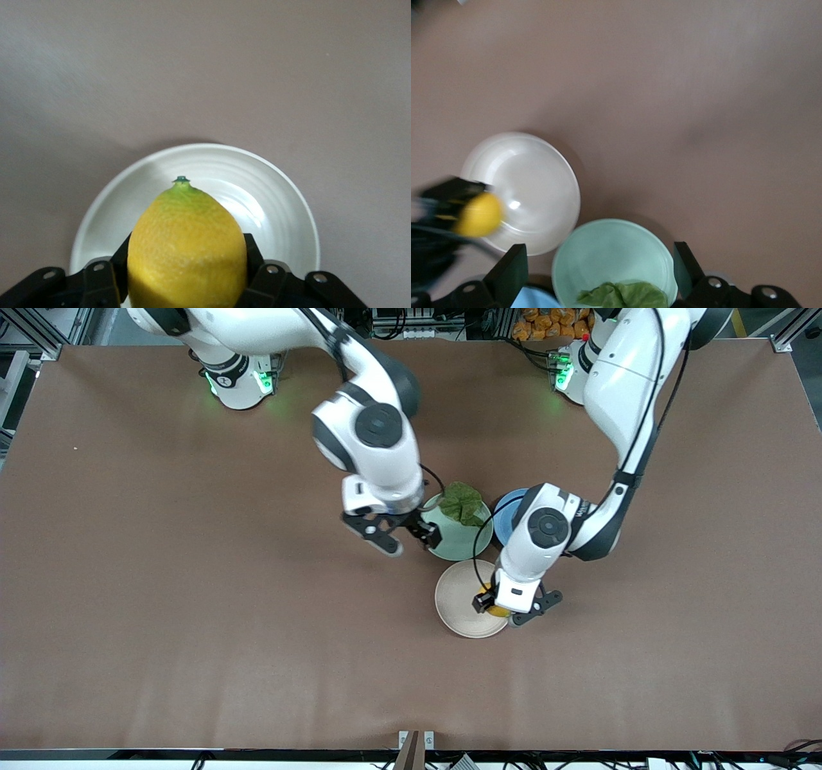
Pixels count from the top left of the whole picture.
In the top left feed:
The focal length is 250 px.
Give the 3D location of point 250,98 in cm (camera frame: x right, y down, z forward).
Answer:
(3.8, -5.1, 22.1)

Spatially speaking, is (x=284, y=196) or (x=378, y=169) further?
(x=378, y=169)

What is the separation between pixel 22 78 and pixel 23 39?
0.095 feet

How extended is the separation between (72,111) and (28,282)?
0.135 m

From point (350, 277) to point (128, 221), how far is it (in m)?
0.223

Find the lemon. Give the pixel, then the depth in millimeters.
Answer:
[186, 234], 112 millimeters

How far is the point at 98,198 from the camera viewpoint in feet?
0.586

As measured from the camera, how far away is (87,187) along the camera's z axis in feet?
0.660

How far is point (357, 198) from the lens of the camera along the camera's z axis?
244mm

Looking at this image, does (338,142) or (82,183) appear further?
(338,142)

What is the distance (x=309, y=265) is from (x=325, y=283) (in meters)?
0.128

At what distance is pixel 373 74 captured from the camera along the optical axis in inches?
9.50

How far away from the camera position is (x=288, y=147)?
0.229m

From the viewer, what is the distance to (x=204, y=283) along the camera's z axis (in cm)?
10.6

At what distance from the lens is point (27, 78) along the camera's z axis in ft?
0.621

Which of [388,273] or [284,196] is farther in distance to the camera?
[388,273]

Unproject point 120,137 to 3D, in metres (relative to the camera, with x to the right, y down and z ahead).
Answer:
(-0.071, -0.016, 0.204)

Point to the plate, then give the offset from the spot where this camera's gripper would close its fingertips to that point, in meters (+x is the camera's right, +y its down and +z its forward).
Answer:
(282,199), offset (0.075, -0.026, 0.049)

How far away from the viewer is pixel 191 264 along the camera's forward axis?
106 mm
